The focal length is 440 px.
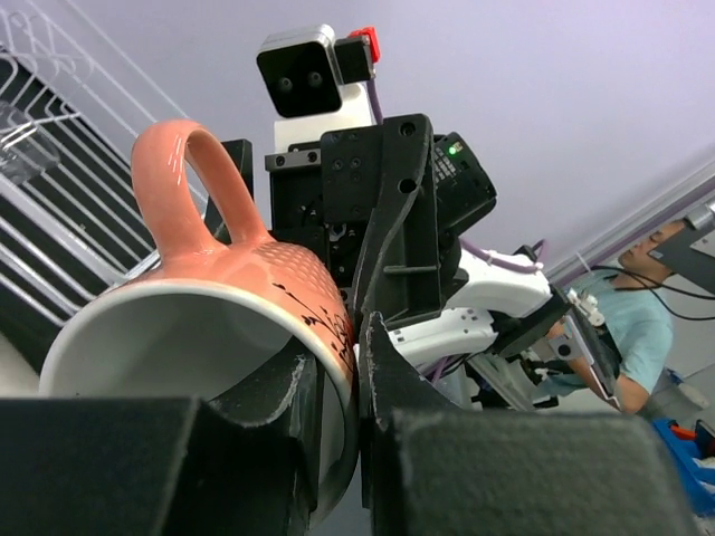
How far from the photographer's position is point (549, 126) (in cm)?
65.1

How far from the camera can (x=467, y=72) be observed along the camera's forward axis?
61.8 centimetres

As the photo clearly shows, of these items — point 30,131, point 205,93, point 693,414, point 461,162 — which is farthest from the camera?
point 693,414

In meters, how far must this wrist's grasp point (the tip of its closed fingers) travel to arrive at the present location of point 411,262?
0.08

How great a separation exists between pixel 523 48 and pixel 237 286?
0.64m

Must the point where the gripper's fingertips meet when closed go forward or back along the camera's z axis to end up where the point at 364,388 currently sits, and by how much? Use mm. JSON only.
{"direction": "back", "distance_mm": 59}

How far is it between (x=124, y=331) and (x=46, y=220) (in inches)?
9.81

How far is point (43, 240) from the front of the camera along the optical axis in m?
0.41

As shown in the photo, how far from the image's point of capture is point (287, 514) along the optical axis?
0.07 meters

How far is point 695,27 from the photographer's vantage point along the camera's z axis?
1.933 feet

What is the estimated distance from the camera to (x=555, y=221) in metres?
0.72

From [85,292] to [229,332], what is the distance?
0.32m

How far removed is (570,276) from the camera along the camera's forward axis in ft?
2.40

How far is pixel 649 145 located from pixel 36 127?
82.6cm

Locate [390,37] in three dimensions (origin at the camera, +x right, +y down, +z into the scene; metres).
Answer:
(0.036, -0.326, 0.602)

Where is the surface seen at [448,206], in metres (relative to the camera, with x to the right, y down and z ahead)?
(0.057, -0.044, 0.294)

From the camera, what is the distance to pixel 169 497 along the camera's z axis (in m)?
0.03

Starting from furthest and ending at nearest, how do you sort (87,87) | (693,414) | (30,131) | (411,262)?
(693,414) > (87,87) > (30,131) > (411,262)

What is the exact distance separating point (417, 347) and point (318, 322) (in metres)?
0.41

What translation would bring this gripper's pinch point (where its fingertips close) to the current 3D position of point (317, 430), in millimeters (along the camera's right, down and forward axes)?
(-3, 14, -43)

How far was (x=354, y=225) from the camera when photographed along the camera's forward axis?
234 mm

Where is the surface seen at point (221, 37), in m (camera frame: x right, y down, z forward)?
(-0.211, -0.347, 0.639)

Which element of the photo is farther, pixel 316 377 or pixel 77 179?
pixel 77 179

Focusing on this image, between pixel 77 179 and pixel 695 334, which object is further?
pixel 695 334

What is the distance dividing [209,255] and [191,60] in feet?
2.16

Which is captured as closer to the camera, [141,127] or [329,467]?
[329,467]

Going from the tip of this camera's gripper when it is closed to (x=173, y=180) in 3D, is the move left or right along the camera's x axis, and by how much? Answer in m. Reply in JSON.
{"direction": "left", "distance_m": 0.042}
